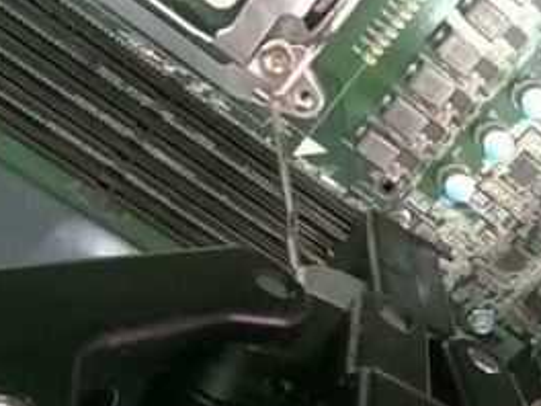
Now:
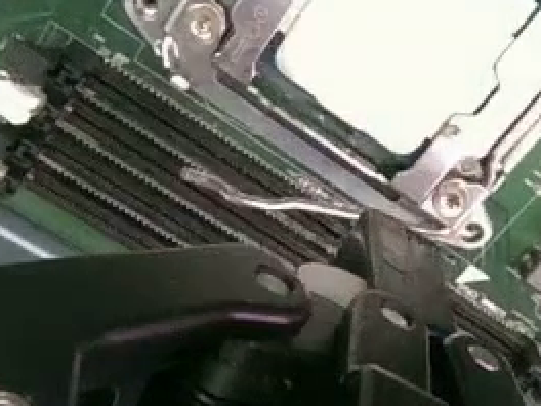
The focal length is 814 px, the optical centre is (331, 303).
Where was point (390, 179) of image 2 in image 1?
[213, 37]
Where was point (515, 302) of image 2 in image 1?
[354, 178]
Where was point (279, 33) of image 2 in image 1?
out of view
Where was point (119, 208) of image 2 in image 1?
out of view
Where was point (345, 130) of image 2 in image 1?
out of view
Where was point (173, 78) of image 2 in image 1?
out of view
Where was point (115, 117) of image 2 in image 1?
out of view
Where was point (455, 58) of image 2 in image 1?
out of view
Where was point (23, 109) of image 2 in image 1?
out of view
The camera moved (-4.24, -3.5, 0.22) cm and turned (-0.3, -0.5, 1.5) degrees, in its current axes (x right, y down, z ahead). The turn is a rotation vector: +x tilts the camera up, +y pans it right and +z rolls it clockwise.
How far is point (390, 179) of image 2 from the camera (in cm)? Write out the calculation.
Same point in image 1: (213, 37)
Lens distortion: small
Corrected for the turn = (213, 37) rotated by (0.3, 0.5, -1.5) degrees = (213, 36)
Disparity in x = 213 - 390 = -177 px
Pixels from centre = 213 - 331 = -118 px
Depth = (focal length * move right - pixels from centre * move ahead) / disparity = (814 * (-4.24) - (-118) * 0.22) / (-177) = (-3451.36 - (-25.96)) / (-177) = -3425.4 / (-177) = 19.4 cm
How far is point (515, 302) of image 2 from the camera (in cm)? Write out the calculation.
Same point in image 1: (354, 178)
Lens distortion: small
Corrected for the turn = (354, 178) rotated by (0.3, 0.5, -1.5) degrees = (358, 173)
Disparity in x = 358 - 515 = -157 px
Pixels from centre = 358 - 331 = 27 px
Depth = (focal length * move right - pixels from centre * move ahead) / disparity = (814 * (-4.24) - 27 * 0.22) / (-157) = (-3451.36 - 5.94) / (-157) = -3457.3 / (-157) = 22.0 cm
